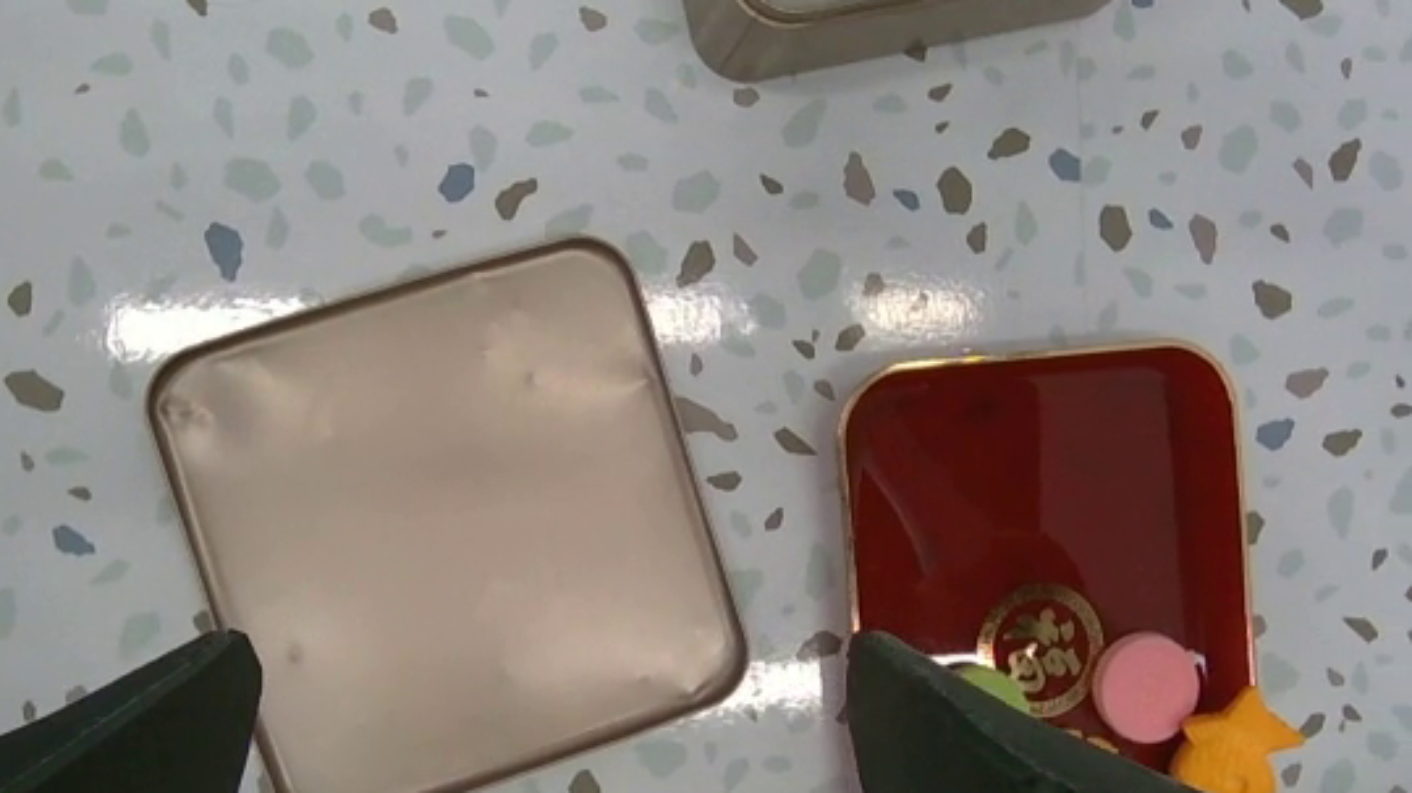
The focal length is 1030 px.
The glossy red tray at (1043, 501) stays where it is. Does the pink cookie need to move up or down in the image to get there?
up
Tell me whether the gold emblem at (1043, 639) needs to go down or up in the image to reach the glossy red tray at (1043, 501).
up
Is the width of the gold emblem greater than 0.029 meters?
yes
